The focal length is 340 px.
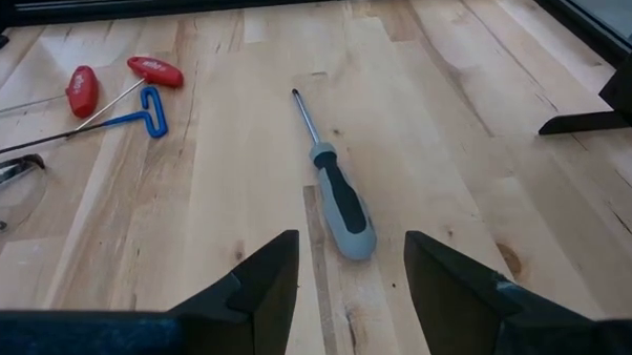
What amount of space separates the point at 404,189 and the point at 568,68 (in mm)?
264

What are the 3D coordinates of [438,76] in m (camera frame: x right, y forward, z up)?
(0.133, 0.366, 0.110)

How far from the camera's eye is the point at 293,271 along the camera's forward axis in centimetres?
9.0

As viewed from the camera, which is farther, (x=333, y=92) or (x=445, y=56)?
(x=445, y=56)

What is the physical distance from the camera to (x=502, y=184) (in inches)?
10.68

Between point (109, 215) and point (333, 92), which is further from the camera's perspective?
point (333, 92)

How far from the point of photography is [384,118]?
325mm

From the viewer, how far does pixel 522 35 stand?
41.6 centimetres

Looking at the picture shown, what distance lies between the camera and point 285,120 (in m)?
0.328

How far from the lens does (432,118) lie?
0.324 metres

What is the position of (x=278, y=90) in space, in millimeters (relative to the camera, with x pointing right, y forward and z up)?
(-39, 357, 90)

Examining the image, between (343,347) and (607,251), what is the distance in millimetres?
197

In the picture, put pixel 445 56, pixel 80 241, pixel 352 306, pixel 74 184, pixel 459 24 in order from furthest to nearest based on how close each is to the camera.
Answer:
pixel 459 24, pixel 445 56, pixel 74 184, pixel 80 241, pixel 352 306

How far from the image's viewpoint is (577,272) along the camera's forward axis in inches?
8.76

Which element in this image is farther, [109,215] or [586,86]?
[586,86]

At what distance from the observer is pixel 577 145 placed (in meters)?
0.295

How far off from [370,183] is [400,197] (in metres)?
0.027

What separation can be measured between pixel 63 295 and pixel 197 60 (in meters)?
0.278

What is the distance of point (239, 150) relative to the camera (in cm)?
30.4

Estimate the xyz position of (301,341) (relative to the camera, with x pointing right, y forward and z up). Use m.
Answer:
(-0.008, 0.202, -0.099)

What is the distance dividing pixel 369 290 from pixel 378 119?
169 millimetres

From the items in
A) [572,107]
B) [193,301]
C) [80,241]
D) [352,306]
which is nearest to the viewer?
[193,301]

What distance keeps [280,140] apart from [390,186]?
107 millimetres
